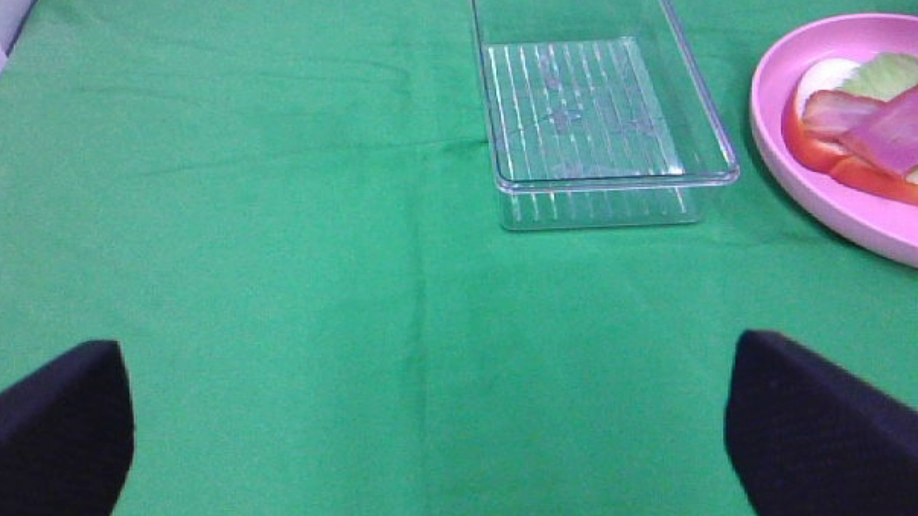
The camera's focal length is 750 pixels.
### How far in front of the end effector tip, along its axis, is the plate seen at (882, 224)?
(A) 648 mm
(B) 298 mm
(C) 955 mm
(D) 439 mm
(B)

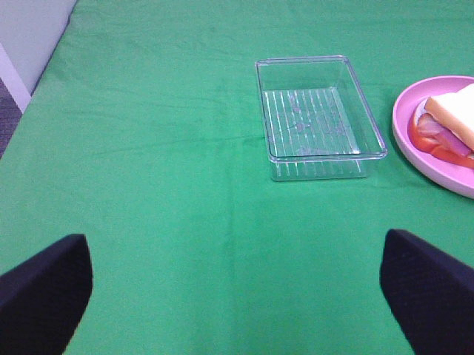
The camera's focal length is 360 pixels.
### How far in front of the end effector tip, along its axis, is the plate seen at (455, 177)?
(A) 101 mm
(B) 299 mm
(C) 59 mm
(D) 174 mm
(B)

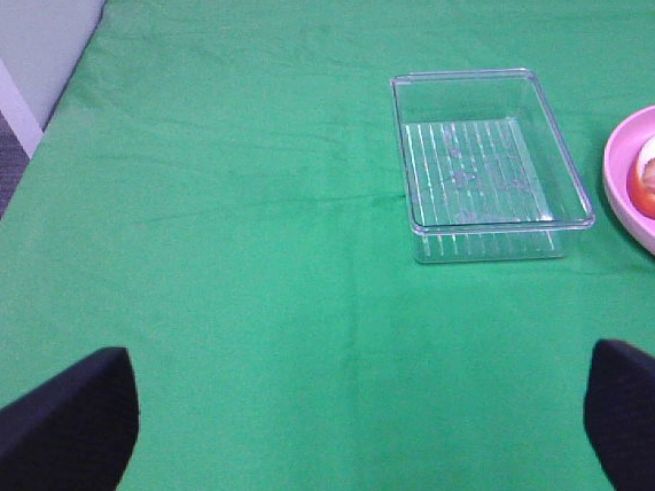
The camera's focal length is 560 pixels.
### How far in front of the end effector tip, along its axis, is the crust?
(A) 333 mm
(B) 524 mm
(A)

